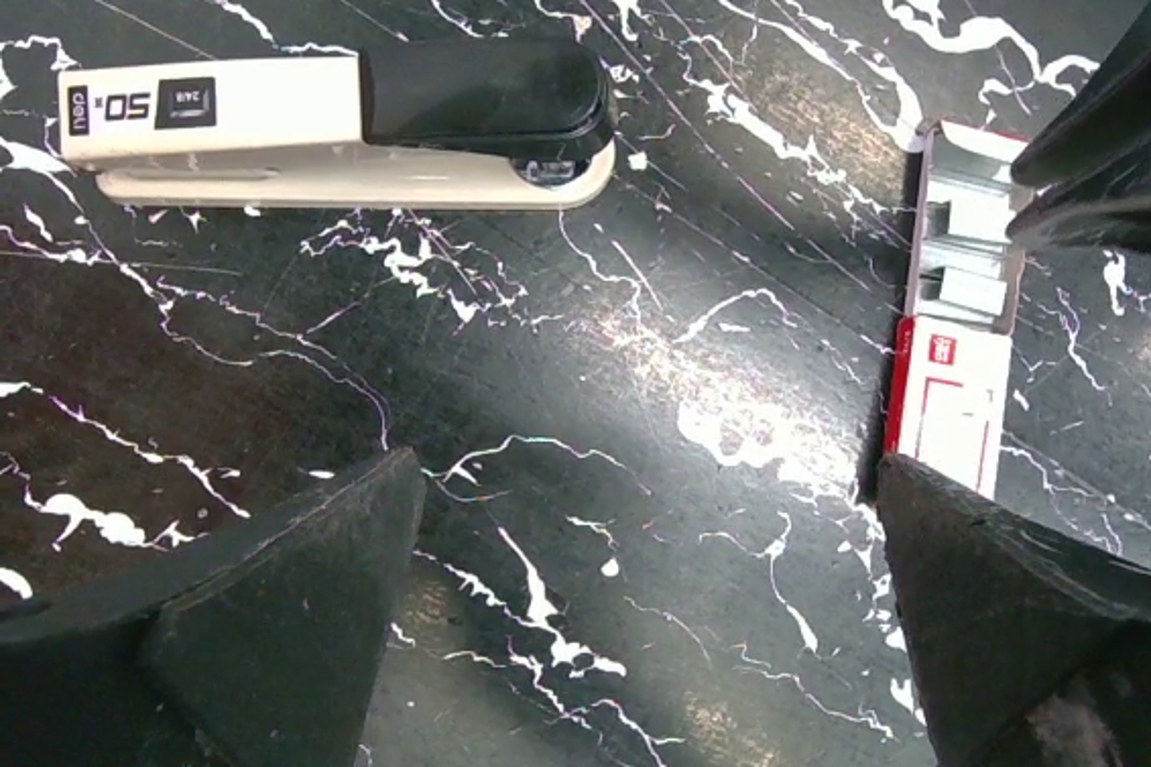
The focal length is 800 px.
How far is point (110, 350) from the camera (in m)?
0.236
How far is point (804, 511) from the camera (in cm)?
27.8
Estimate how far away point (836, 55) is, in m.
0.281
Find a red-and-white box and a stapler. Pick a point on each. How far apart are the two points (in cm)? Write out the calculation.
Red-and-white box: at (964, 267), depth ≈ 28.7 cm
Stapler: at (462, 125), depth ≈ 20.2 cm
Offset in the image plane ≈ 16.4 cm
Depth offset = 28.7 - 20.2 = 8.5 cm
Distance = √(offset in the image plane² + depth offset²) = √(16.4² + 8.5²) = 18.5 cm
